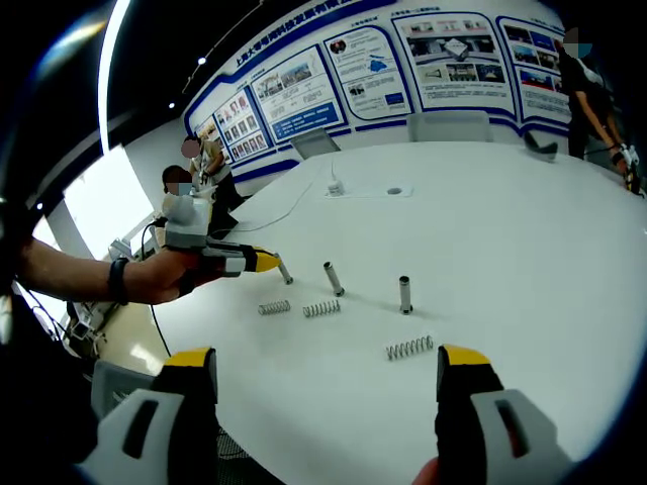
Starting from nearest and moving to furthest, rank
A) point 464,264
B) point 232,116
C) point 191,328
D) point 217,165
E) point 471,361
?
1. point 471,361
2. point 464,264
3. point 191,328
4. point 217,165
5. point 232,116

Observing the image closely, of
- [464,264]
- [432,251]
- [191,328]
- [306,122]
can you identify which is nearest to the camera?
[464,264]

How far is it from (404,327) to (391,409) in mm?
102

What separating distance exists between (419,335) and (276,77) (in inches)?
115.84

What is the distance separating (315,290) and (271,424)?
0.213 meters

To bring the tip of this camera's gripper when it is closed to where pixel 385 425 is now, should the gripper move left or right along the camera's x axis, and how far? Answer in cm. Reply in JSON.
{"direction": "right", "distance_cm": 5.2}

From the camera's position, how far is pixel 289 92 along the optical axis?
80.79 inches

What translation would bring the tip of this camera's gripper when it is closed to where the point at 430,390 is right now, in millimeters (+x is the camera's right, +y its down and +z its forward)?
(99, 80, 37)

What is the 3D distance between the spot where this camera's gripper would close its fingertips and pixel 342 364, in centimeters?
12.1

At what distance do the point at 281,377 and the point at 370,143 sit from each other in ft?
7.820

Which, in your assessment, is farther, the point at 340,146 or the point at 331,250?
the point at 340,146

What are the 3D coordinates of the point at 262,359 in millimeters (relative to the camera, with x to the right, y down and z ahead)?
(-90, 151, 257)

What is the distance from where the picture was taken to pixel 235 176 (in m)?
3.646

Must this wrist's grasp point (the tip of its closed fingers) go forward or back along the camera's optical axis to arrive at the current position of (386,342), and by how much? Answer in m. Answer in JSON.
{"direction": "forward", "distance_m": 0.102}

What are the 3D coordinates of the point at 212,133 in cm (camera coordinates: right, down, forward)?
(-215.2, -218.1, 312.7)

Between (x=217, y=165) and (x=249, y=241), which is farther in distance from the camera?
(x=217, y=165)

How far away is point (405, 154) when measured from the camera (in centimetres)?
76.1

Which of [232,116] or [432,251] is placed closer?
[432,251]

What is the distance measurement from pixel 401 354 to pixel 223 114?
389.8cm

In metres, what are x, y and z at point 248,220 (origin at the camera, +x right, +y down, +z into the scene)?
(-0.276, -0.102, 0.699)

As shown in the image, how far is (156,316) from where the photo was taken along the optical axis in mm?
427

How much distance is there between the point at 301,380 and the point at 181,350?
0.269 meters

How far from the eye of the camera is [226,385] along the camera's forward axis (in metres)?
0.231

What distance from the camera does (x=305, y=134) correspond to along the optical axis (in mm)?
1571

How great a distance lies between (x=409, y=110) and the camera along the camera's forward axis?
5.375ft

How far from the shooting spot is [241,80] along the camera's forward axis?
83.88 inches

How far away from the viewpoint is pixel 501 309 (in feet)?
0.628
